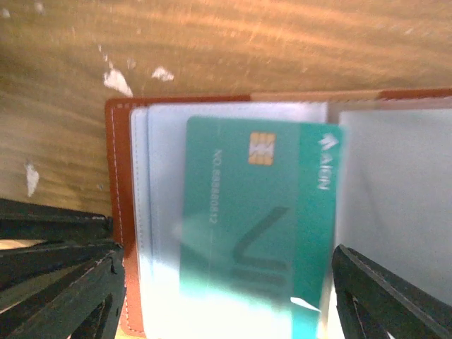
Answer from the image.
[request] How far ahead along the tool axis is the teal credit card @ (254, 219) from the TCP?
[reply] Approx. 0.4 in
